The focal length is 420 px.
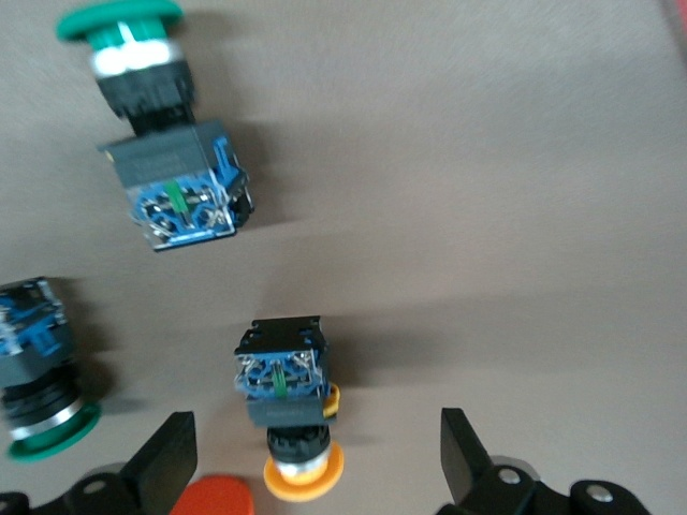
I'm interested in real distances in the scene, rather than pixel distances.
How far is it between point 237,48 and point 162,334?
0.132 metres

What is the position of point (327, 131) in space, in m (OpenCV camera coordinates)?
(-0.007, -0.050, 0.159)

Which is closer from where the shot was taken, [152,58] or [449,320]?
[152,58]

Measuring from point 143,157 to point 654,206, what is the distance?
0.631ft

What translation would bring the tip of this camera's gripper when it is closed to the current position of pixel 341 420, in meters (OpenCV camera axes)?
(0.008, 0.019, 0.050)

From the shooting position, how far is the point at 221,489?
0.738ft

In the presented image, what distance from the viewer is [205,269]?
0.185m

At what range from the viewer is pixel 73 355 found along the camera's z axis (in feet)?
0.681

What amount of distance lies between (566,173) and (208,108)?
140 mm

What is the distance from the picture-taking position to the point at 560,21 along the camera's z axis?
0.463 ft

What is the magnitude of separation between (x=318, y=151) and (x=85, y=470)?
0.746 ft

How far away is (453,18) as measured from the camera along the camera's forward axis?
0.142 metres

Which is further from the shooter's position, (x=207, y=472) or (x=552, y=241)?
(x=207, y=472)

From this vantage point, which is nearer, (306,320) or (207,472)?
(306,320)

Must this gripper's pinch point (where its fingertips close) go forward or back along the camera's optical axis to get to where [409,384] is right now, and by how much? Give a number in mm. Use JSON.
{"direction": "forward", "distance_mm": 39}

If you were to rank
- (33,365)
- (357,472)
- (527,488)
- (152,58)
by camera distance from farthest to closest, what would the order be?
(357,472), (33,365), (152,58), (527,488)

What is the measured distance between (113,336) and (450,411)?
0.528 ft

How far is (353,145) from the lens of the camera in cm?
16.1

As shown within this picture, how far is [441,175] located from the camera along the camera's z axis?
0.163 metres

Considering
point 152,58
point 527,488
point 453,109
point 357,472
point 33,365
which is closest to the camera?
point 527,488

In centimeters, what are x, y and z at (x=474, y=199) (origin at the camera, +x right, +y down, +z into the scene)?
(5.1, -2.5, 16.6)

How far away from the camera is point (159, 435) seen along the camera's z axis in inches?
5.11

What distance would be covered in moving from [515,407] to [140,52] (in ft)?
0.707

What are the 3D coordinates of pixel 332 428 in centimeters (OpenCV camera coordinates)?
(-0.8, 8.7, 21.7)

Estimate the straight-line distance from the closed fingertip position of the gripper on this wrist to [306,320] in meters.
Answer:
0.045

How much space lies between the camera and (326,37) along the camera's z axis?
147mm

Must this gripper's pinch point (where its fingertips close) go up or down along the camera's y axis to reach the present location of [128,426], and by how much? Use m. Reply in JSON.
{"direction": "down", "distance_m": 0.027}
